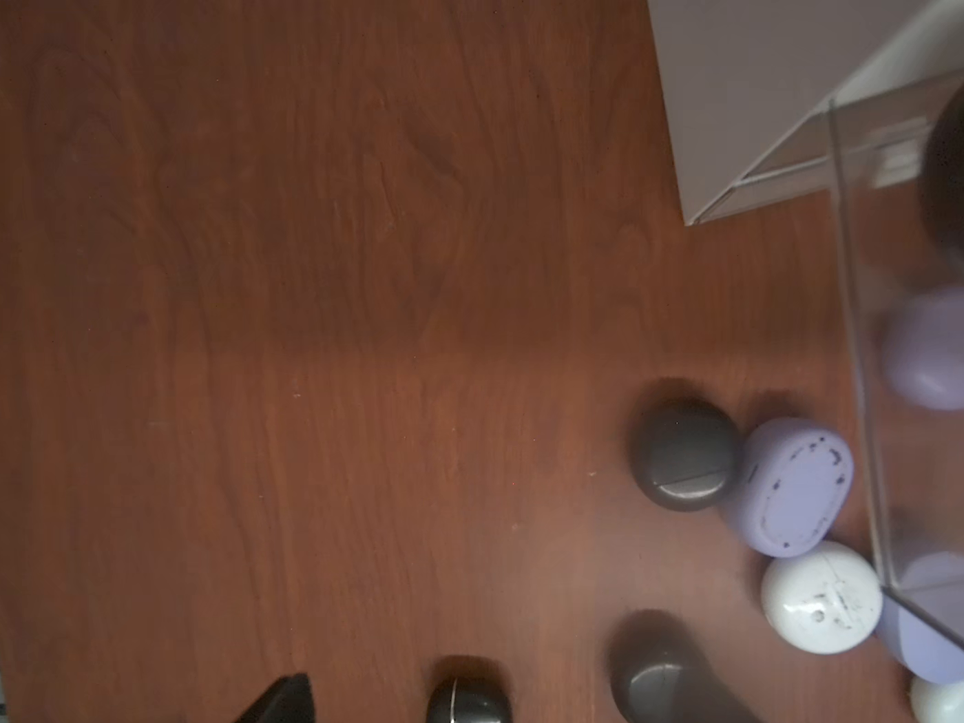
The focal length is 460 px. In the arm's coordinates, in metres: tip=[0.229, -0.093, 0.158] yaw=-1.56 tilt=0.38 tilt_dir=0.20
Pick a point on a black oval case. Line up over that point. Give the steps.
Black oval case: at (467, 721)
Where the gripper would land: (519, 496)
Error right in the picture ≈ -0.026 m
Error up in the picture ≈ -0.104 m
Picture right, in the arm's axes = (cos(yaw), sin(yaw)) = (cos(-1.56), sin(-1.56)) = (0.011, -1.000)
Picture up, in the arm's axes = (-sin(yaw), cos(yaw)) = (1.000, 0.011)
Move = error right * picture right + error up * picture up = -0.026 * (0.011, -1.000) + (-0.104) * (1.000, 0.011) = (-0.104, 0.025) m
Target = tip + move = (0.229, -0.093) + (-0.104, 0.025) = (0.125, -0.068) m
Length of the move = sqrt((-0.104)^2 + 0.025^2) = 0.107 m
Lined up already (within 0.02 m)? 0.107 >= 0.02, so no
